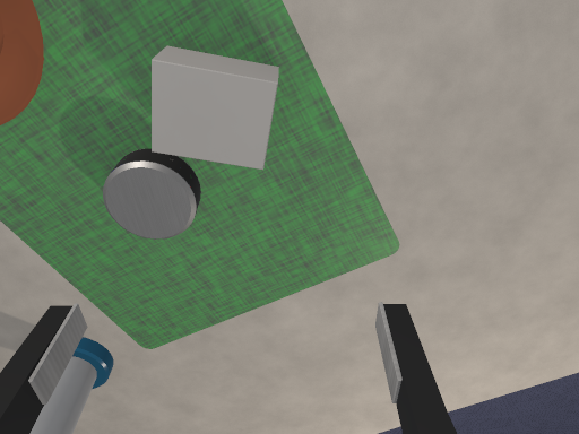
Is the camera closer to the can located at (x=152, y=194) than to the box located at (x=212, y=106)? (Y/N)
N
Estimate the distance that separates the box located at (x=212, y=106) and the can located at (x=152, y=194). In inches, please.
About 4.3 in apart.
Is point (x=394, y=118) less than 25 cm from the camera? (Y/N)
N
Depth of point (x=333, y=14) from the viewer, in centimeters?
It's about 32.5 cm away.
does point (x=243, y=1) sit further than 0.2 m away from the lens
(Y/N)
Y
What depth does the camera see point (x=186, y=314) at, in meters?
I'd say 0.510 m.
